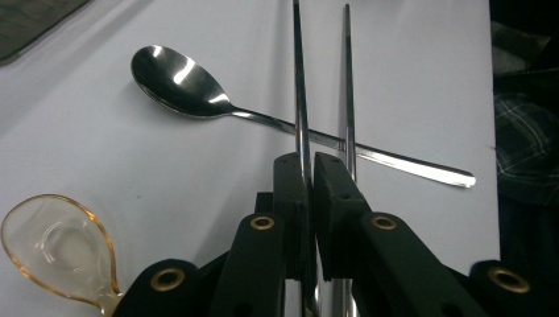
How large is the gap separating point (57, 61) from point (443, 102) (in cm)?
23.0

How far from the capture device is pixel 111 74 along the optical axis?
6.23 inches

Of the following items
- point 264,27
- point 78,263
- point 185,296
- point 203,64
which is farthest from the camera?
point 264,27

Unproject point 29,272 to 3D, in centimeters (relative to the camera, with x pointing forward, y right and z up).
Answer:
(10.7, -9.4, -4.3)

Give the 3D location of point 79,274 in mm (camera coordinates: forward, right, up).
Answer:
(109, -77, -44)

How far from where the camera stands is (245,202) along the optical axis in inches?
5.20

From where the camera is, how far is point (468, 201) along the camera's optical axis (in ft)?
0.48

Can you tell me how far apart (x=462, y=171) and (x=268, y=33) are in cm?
14.5

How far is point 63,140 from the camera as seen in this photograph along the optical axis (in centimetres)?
13.5

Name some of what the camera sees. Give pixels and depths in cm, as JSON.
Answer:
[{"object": "amber plastic spoon", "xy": [53, 241], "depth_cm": 11.4}, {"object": "steel spoon", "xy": [174, 82], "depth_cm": 14.2}]

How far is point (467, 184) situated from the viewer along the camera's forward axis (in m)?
0.15

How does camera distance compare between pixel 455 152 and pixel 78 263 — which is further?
pixel 455 152

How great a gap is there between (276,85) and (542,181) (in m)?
0.24

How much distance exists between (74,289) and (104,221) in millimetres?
27

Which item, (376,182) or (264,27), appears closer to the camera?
(376,182)

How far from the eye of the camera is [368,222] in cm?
6.8

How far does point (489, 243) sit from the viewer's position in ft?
0.45

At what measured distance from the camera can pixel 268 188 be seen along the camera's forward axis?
0.449ft
